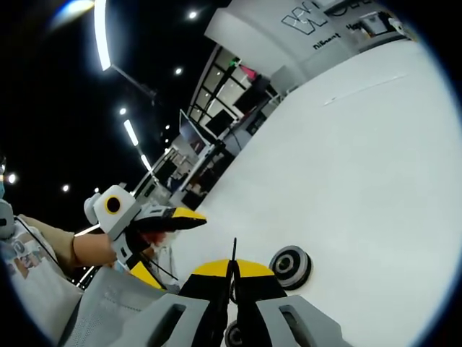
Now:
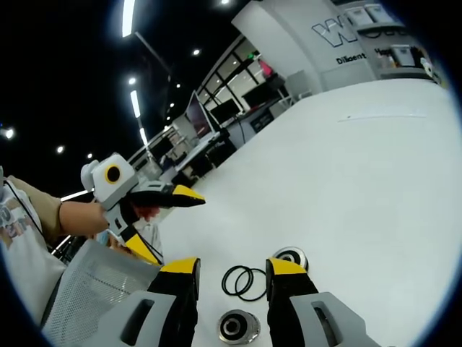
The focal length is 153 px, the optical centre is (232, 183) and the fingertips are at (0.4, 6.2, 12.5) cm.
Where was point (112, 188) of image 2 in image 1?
[114, 218]
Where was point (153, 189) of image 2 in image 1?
[155, 214]
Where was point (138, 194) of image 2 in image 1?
[141, 221]
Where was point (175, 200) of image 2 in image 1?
[177, 223]
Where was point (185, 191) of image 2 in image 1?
[184, 212]
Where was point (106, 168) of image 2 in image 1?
[105, 199]
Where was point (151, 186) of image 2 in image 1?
[153, 212]
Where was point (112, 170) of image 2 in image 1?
[112, 201]
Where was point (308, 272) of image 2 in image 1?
[311, 273]
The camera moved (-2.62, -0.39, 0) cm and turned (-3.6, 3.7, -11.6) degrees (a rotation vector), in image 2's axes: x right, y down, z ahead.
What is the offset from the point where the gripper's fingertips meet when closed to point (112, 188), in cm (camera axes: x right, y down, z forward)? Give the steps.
In image 1: (114, 218)
Lens distortion: too large to triangulate
Estimated depth ≈ 16.7 cm
Right of the camera ≈ -17.0 cm
Down from the camera ≈ 0.6 cm
Offset = (right, down, depth) − fingertips = (-17.0, 0.6, 16.7) − (0.4, 6.2, 12.5) = (-17.4, -5.6, 4.2) cm
Is that point where the fingertips would close? no
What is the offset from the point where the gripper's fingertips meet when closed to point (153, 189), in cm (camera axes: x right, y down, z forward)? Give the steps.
In image 1: (155, 214)
Lens distortion: too large to triangulate
Estimated depth ≈ 20.5 cm
Right of the camera ≈ -11.7 cm
Down from the camera ≈ 0.8 cm
Offset = (right, down, depth) − fingertips = (-11.7, 0.8, 20.5) − (0.4, 6.2, 12.5) = (-12.1, -5.4, 8.0) cm
Is that point where the fingertips would close? no
